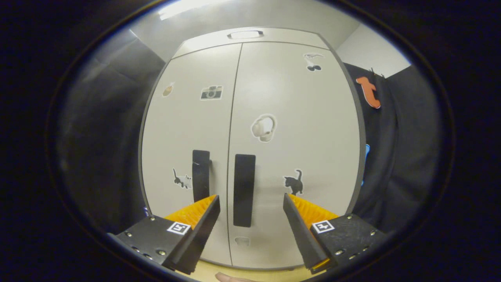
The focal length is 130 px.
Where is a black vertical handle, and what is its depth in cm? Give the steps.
Position in the image: (244, 159)
Endpoints: (233, 190), (253, 191)
Span in the image = sqrt((253 - 233)^2 + (191 - 190)^2) = 20 px
Real span: about 2.9 cm
Depth = focal length * real span / span in the image = 130 * 2.9 / 20 = 18.9 cm
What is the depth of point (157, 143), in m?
0.244
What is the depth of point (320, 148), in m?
0.191
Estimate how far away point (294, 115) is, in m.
0.200
